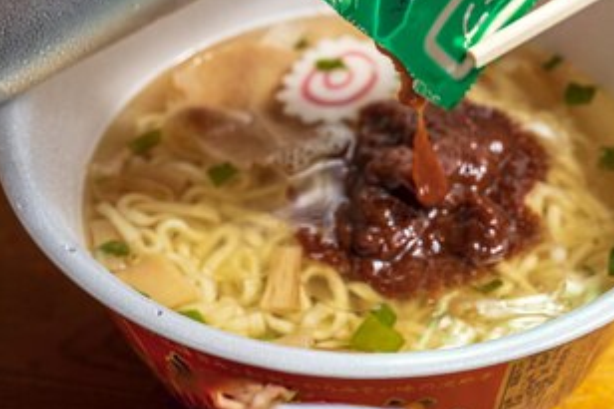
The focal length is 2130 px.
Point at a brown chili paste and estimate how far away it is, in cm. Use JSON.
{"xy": [443, 226], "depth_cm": 41.2}
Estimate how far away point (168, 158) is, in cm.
44.6
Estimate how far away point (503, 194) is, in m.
0.422
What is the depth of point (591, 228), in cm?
41.8
